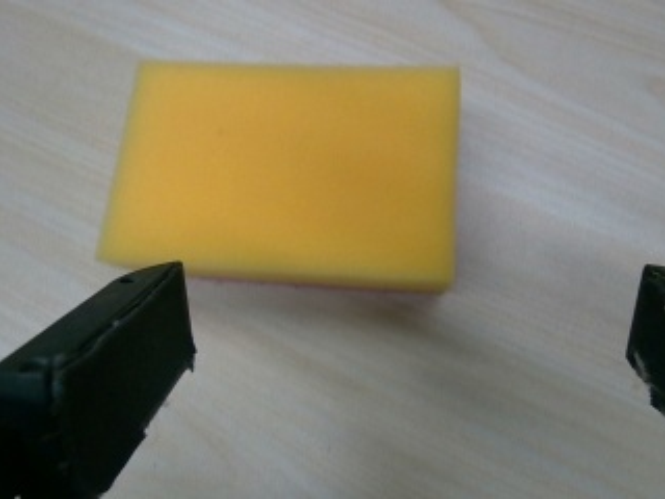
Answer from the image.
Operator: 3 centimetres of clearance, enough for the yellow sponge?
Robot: No
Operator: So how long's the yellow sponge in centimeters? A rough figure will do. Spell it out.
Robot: Ten centimetres
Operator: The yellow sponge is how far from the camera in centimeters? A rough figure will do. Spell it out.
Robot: Fourteen centimetres
